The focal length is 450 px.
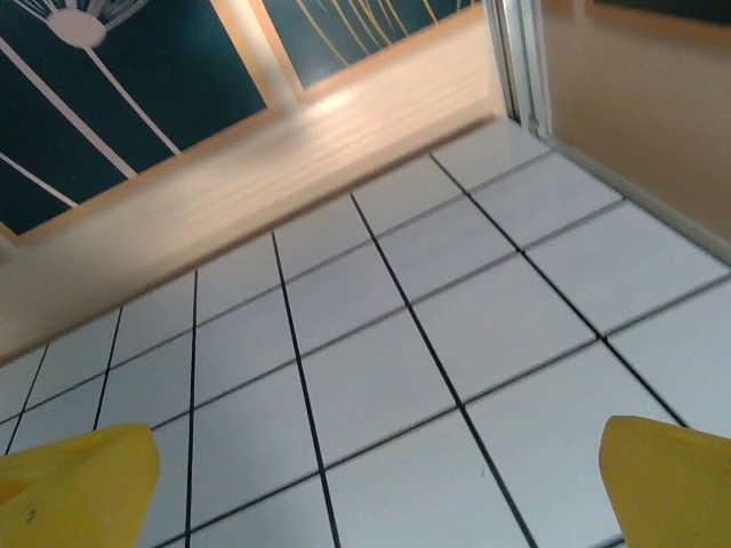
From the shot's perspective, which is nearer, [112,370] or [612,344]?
[612,344]

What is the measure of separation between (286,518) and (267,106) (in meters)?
0.391

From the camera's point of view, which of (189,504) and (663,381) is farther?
(189,504)

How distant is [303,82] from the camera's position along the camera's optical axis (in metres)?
0.473

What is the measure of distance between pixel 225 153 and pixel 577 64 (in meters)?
0.371

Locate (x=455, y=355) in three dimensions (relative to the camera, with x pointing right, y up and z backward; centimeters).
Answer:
(6.3, -5.4, -31.8)

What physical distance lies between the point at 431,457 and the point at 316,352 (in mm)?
132

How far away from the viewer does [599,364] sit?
27.6 centimetres

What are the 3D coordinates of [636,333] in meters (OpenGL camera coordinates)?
(0.170, -0.035, -0.280)

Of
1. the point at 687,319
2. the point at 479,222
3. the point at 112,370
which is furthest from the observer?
the point at 112,370

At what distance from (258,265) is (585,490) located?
1.184 feet

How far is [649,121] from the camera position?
374mm

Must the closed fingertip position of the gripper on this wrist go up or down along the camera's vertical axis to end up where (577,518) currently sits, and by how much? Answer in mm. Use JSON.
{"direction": "down", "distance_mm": 87}

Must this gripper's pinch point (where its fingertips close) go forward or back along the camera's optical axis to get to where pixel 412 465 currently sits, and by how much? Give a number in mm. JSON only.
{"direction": "forward", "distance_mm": 182}

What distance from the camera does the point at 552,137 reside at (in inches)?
20.43

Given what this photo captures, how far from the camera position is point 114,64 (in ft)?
1.380

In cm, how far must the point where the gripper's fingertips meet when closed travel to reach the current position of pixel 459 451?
19.8

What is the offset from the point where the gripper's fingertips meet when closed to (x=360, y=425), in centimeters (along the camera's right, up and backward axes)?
(-0.5, -6.5, -21.4)

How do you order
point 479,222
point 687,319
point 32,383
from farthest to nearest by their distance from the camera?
point 32,383 > point 479,222 > point 687,319

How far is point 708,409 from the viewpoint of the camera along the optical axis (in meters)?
0.238

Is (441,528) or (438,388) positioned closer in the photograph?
(441,528)

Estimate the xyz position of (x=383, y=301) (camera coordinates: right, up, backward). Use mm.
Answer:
(15, -19, -380)

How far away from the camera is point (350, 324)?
375mm

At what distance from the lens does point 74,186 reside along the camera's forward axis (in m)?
0.473

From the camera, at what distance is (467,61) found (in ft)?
1.654

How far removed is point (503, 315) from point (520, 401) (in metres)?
0.069

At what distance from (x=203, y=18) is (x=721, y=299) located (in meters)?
0.473
